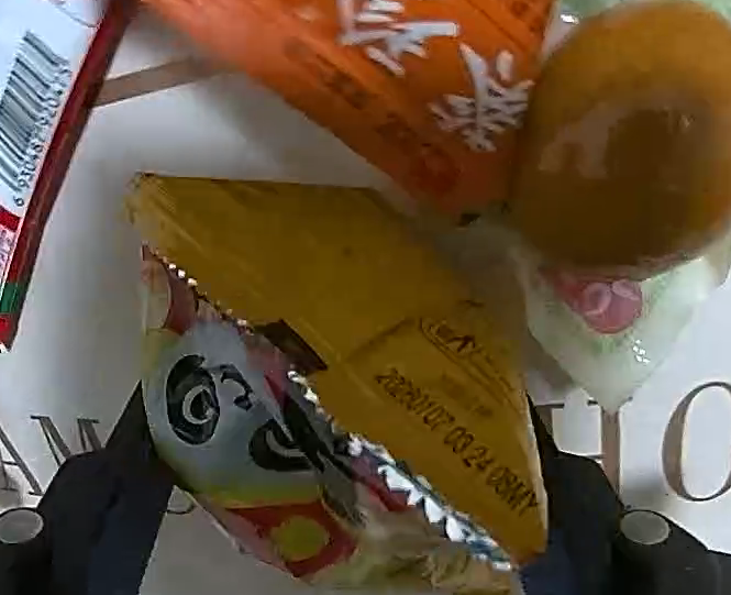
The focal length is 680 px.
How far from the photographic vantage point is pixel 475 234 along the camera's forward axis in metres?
0.117

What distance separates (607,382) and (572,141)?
5.0cm

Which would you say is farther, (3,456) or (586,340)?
(3,456)

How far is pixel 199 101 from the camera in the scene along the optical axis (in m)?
0.127

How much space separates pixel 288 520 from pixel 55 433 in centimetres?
9.8

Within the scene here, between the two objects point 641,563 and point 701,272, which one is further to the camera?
point 701,272

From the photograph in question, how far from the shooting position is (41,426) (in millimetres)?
166

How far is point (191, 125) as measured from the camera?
12.9cm

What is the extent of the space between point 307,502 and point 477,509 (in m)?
0.030

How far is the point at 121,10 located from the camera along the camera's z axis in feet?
0.400

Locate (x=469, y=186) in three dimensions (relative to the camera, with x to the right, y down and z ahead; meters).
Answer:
(0.015, -0.015, 0.094)

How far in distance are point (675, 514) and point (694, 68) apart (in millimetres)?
96

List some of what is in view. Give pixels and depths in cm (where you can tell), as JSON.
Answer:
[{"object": "crumpled yellow panda packet", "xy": [334, 353]}, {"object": "green wrapper", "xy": [643, 132], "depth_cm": 8.2}]

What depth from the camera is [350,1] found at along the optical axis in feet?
0.246

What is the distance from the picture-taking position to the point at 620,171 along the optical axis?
0.277ft

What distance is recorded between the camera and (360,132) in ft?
0.286

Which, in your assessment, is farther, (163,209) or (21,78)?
(21,78)

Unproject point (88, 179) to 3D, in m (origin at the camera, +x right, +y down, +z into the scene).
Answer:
(-0.061, -0.025, 0.138)
